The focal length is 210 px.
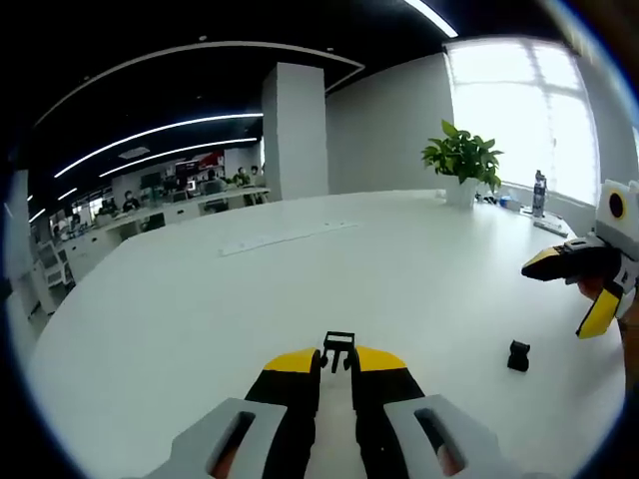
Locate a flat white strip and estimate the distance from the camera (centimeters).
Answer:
(285, 238), 40.1 centimeters

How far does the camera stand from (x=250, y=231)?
469mm

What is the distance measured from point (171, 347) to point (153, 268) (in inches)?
9.62

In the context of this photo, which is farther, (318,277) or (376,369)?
(318,277)

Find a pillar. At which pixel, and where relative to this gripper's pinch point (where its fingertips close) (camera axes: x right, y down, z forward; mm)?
(295, 130), offset (-454, -1677, 2345)

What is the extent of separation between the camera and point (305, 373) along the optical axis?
76 millimetres

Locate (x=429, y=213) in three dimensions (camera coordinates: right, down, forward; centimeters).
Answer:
(30.7, -11.9, 58.8)

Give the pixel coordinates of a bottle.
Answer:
[539, 194]

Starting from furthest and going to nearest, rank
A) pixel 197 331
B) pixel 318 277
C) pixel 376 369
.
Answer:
pixel 318 277 > pixel 197 331 > pixel 376 369

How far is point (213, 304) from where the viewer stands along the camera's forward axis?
19.9 cm

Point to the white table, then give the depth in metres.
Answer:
[299,289], 0.228 metres

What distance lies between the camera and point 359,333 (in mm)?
161

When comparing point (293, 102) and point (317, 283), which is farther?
point (293, 102)

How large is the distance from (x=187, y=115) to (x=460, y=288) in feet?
16.335

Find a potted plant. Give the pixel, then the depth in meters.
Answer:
(462,160), 0.673 meters

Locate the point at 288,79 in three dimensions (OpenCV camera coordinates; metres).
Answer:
(-0.570, -2.391, 2.166)

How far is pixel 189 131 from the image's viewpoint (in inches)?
133.77

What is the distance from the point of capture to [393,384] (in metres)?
0.064

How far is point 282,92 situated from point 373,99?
1323 millimetres

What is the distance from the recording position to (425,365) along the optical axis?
123 millimetres

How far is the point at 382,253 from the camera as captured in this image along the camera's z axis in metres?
0.310

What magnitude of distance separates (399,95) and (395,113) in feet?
0.909
